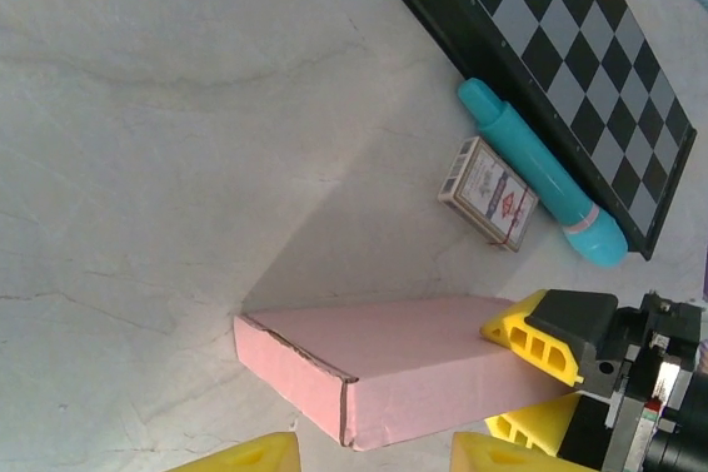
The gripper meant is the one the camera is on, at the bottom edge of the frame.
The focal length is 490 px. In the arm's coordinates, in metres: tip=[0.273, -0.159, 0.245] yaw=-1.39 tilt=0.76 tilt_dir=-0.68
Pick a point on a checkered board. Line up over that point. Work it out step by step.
Checkered board: pixel (558, 45)
Where the gripper would land: (140, 342)
Error right in the image ≈ 0.313 m
Error up in the image ≈ 0.229 m
Image right, in the arm's axes = (cos(yaw), sin(yaw)) = (cos(-1.39), sin(-1.39)) = (0.180, -0.984)
Image up, in the arm's axes = (-sin(yaw), cos(yaw)) = (0.984, 0.180)
Move = error right · image right + error up · image up = 0.313 · (0.180, -0.984) + 0.229 · (0.984, 0.180) = (0.282, -0.267) m
Target = tip + move = (0.273, -0.159) + (0.282, -0.267) = (0.555, -0.426) m
Length of the move = √(0.282² + (-0.267)²) = 0.388 m
Already lined up (within 0.02 m)? 0.388 ≥ 0.02, so no
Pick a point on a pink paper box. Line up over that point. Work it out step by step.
Pink paper box: pixel (380, 372)
Where the gripper would land: (140, 342)
Error right in the image ≈ 0.070 m
Error up in the image ≈ -0.006 m
Image right, in the arm's axes = (cos(yaw), sin(yaw)) = (cos(-1.39), sin(-1.39)) = (0.180, -0.984)
Image up, in the arm's axes = (-sin(yaw), cos(yaw)) = (0.984, 0.180)
Move = error right · image right + error up · image up = 0.070 · (0.180, -0.984) + (-0.006) · (0.984, 0.180) = (0.007, -0.070) m
Target = tip + move = (0.273, -0.159) + (0.007, -0.070) = (0.280, -0.229) m
Length of the move = √(0.007² + (-0.070)²) = 0.070 m
Already lined up (within 0.02 m)? 0.070 ≥ 0.02, so no
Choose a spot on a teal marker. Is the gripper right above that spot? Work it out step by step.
Teal marker: pixel (592, 230)
Where the gripper would land: (140, 342)
Error right in the image ≈ 0.377 m
Error up in the image ≈ 0.077 m
Image right, in the arm's axes = (cos(yaw), sin(yaw)) = (cos(-1.39), sin(-1.39)) = (0.180, -0.984)
Image up, in the arm's axes = (-sin(yaw), cos(yaw)) = (0.984, 0.180)
Move = error right · image right + error up · image up = 0.377 · (0.180, -0.984) + 0.077 · (0.984, 0.180) = (0.144, -0.357) m
Target = tip + move = (0.273, -0.159) + (0.144, -0.357) = (0.417, -0.516) m
Length of the move = √(0.144² + (-0.357)²) = 0.385 m
Lined up (within 0.02 m)? 0.385 ≥ 0.02, so no
